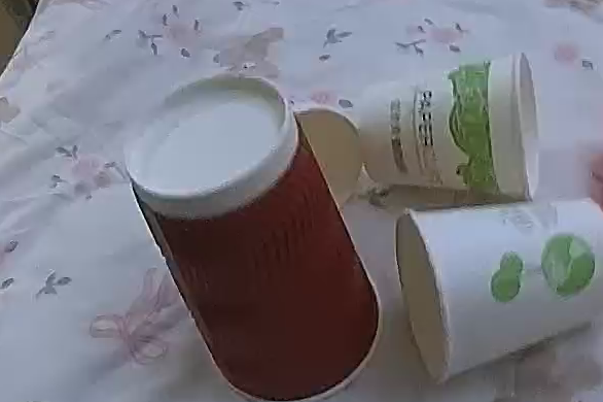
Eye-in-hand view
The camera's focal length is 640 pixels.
Which direction, right or left in the image, do you nudge the green-banded paper cup at pixel [452, 142] to move it farther from the red cup at pixel [258, 256]?
Answer:
right
Should a gripper that must stay clear of the green-banded paper cup at pixel [452, 142] avoid moving right from the red cup at pixel [258, 256], as seen by the camera?
Answer:
yes
